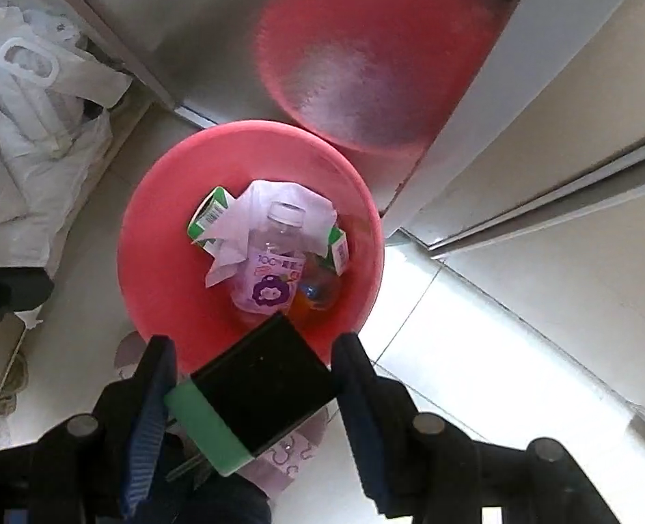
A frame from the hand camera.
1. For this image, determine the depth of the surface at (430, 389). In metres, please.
It's about 0.526 metres away.
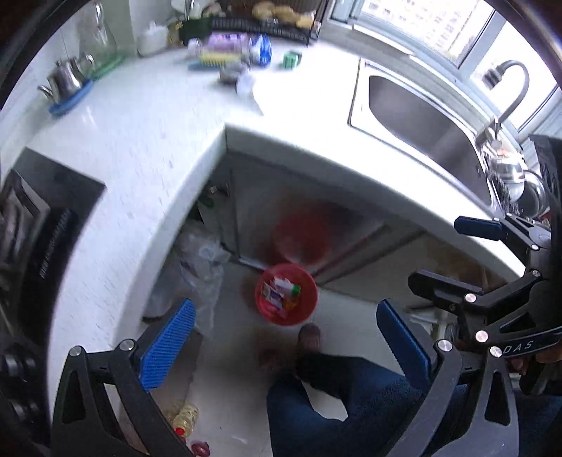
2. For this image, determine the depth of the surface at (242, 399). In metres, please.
It's about 0.725 metres away.
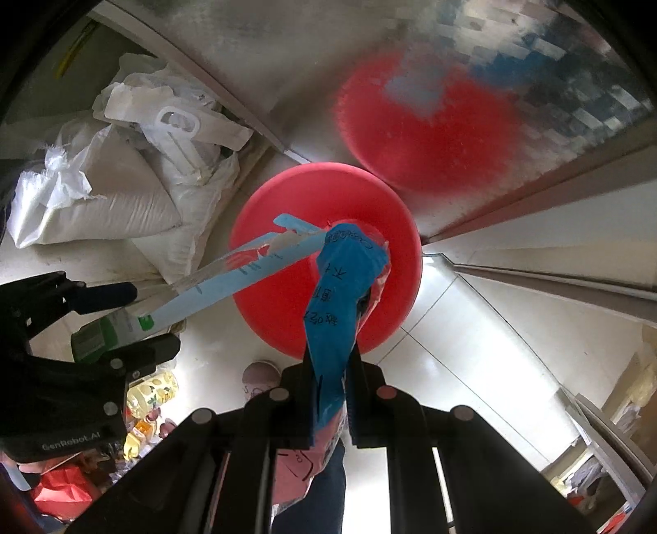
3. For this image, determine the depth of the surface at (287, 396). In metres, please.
It's about 0.075 metres away.
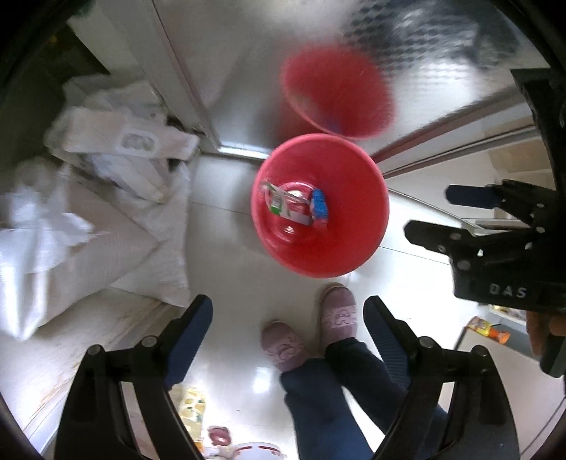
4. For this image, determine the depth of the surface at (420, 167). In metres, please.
It's about 0.314 metres away.
